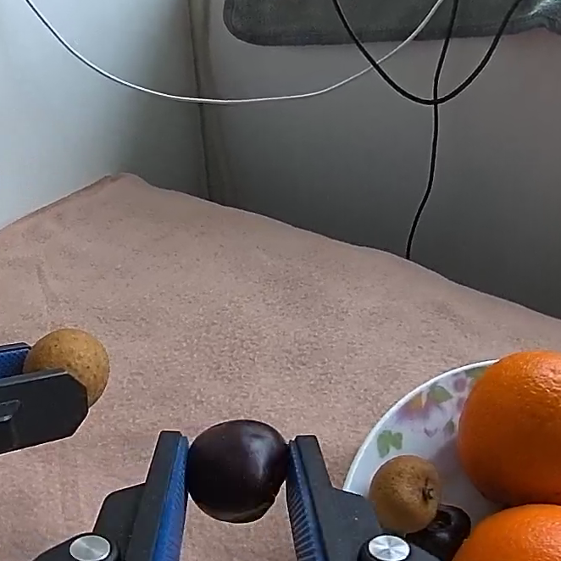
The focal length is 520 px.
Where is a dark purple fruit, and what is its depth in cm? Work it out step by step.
Location: (239, 461)
Edges: (237, 420), (237, 522)
Apparent size = 522 − 420 = 102 px
Real size ≈ 2.3 cm
Depth = focal length × real size / apparent size = 520 × 2.3 / 102 = 11.7 cm
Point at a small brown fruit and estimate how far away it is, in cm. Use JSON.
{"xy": [65, 350], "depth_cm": 14.4}
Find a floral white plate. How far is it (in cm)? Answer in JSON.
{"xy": [423, 423], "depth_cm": 21.1}
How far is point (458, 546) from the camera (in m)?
0.162
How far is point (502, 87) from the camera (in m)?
0.346
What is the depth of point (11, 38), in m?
0.345
